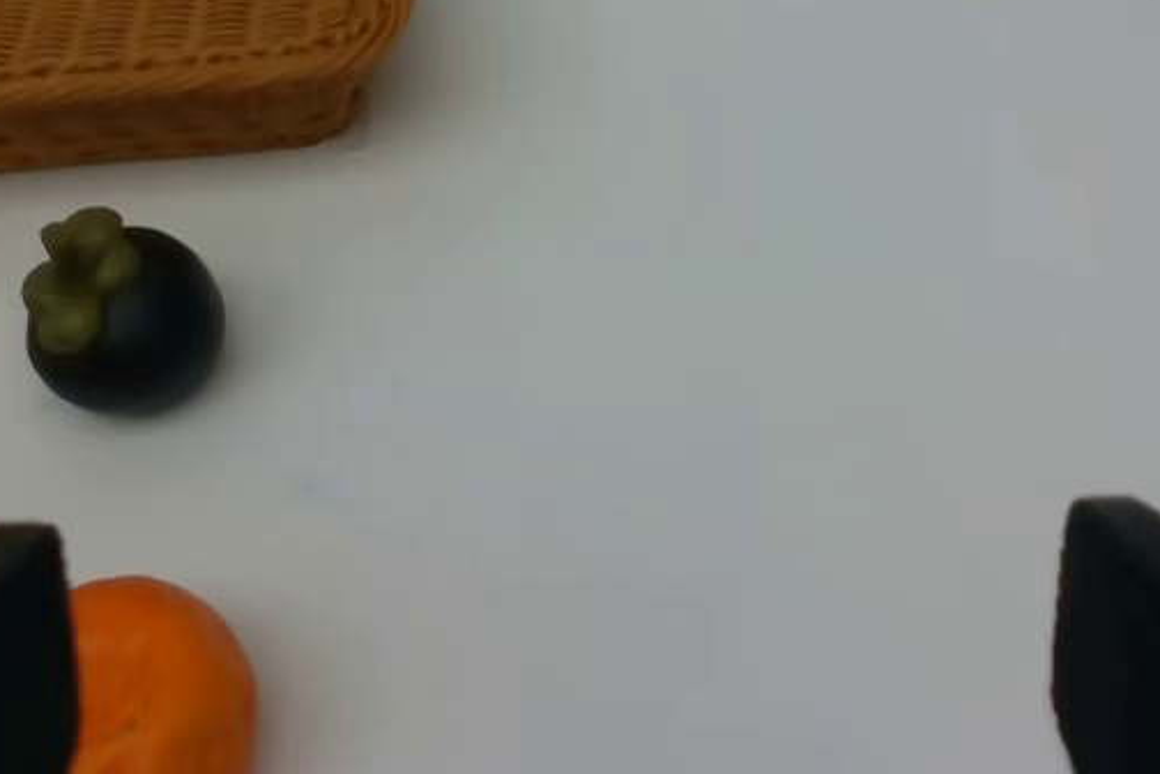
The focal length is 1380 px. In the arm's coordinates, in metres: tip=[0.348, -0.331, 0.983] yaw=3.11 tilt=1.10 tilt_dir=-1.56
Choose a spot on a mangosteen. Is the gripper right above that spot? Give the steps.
Mangosteen: pixel (123, 302)
Where the gripper would land: below the picture
Offset right in the picture ~ -0.147 m
Offset up in the picture ~ 0.215 m
Picture right, in the arm's axes = (cos(yaw), sin(yaw)) = (cos(3.11), sin(3.11)) = (-1.000, 0.032)
Picture up, in the arm's axes = (-sin(yaw), cos(yaw)) = (-0.032, -1.000)
Move = offset right * picture right + offset up * picture up = -0.147 * (-1.000, 0.032) + 0.215 * (-0.032, -1.000) = (0.140, -0.220) m
Goal = tip + move = (0.348, -0.331) + (0.140, -0.220) = (0.488, -0.551) m
Length of the move = sqrt(0.140**2 + (-0.220)**2) = 0.261 m
Lined up (within 0.02 m)? 0.261 >= 0.02, so no
